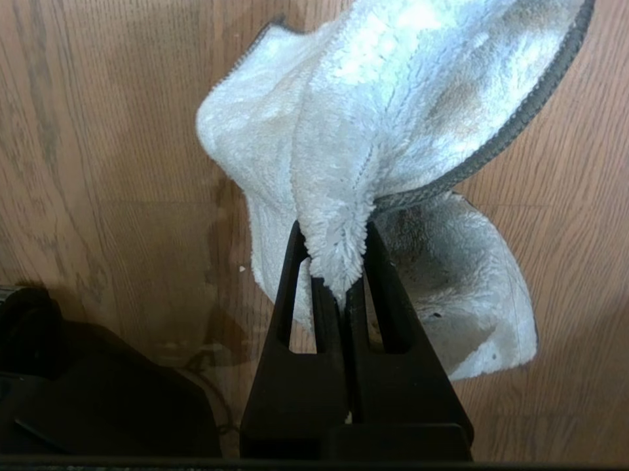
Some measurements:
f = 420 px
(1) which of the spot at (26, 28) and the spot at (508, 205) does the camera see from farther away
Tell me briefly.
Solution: It would be the spot at (508, 205).
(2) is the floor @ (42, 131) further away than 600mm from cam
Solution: no
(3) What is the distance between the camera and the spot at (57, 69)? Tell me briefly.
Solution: Roughly 402mm.
